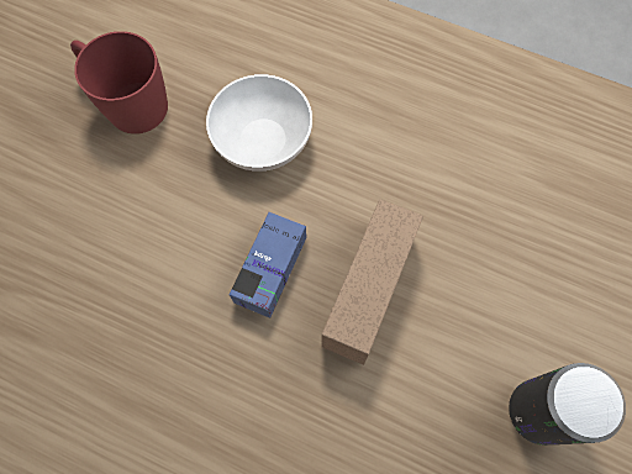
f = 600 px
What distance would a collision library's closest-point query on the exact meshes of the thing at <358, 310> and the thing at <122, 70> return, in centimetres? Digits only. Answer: 28.3
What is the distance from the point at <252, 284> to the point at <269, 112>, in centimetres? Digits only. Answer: 22.9
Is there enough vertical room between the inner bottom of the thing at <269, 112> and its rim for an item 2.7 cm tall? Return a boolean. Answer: true
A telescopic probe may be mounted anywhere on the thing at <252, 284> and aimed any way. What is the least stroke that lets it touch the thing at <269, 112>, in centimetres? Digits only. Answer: 5.0
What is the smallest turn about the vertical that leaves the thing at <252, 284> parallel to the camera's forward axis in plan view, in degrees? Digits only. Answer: 24
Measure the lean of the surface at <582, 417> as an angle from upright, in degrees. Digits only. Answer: 90
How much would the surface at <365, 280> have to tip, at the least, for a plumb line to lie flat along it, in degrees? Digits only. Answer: 90
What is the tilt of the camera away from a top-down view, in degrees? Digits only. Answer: 20
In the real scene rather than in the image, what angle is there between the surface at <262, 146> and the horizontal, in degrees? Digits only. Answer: 0
